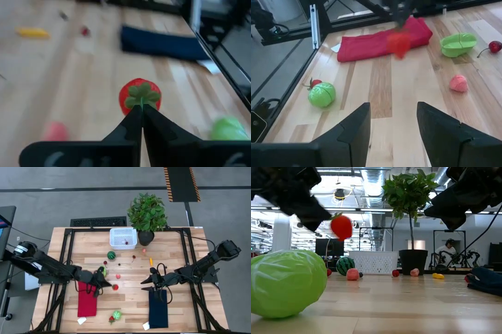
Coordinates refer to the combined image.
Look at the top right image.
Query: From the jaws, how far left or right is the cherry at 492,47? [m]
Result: 0.221 m right, more or less.
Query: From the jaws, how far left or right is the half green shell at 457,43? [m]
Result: 0.150 m right, more or less.
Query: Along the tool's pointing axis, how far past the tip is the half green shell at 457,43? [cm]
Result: Roughly 24.4 cm ahead of the tips.
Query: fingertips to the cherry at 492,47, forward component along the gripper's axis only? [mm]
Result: It's 240 mm.
